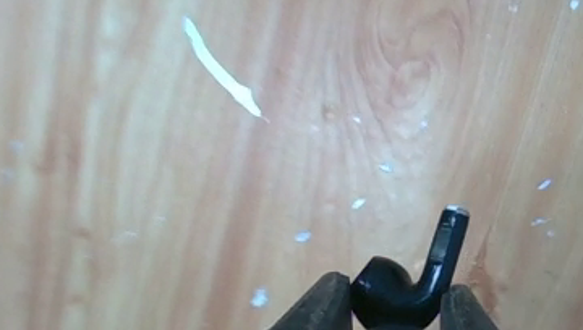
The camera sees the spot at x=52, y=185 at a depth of 0.245m.
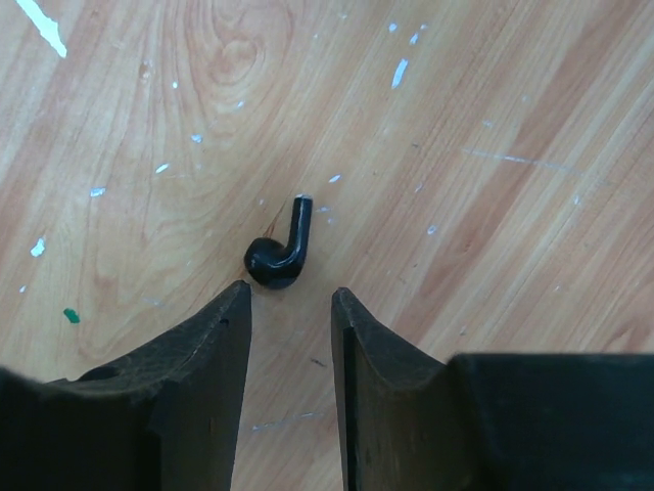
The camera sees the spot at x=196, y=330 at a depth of 0.102m.
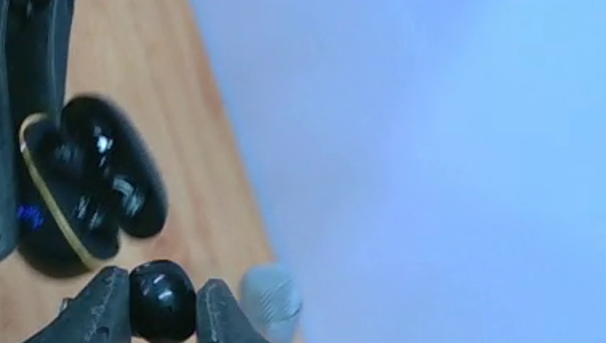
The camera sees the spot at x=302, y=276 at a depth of 0.742m.
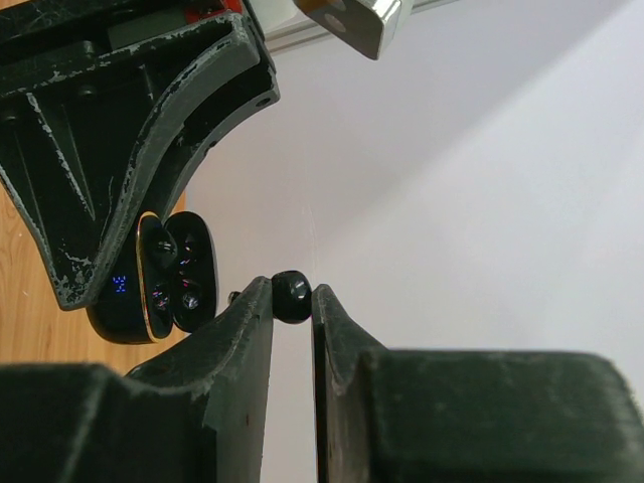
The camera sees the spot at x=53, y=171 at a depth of 0.156m.
